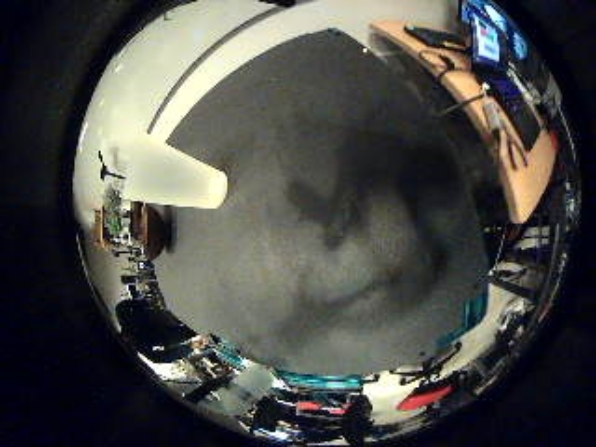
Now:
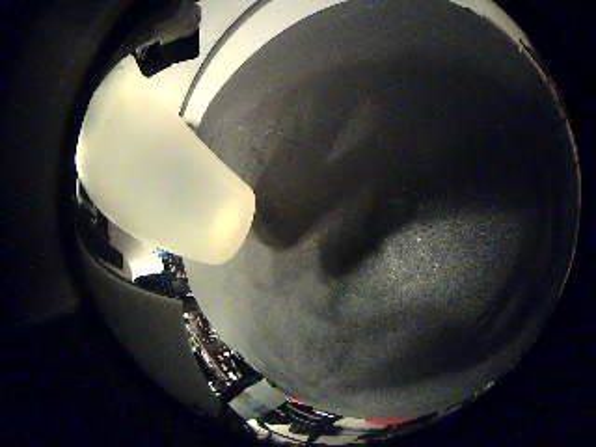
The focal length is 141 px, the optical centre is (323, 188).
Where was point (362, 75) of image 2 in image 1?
[236, 137]
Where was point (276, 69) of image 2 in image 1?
[206, 130]
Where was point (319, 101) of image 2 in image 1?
[222, 152]
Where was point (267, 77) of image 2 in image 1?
[201, 135]
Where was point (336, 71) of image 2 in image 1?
[228, 135]
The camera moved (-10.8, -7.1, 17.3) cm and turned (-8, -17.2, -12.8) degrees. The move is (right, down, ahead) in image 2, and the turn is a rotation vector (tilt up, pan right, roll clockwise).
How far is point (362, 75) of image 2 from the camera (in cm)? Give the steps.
Same point in image 1: (236, 137)
Lens distortion: too large to triangulate
Estimated depth ≈ 10.8 cm
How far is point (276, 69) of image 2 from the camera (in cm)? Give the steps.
Same point in image 1: (206, 130)
Lens distortion: too large to triangulate
Estimated depth ≈ 19.2 cm
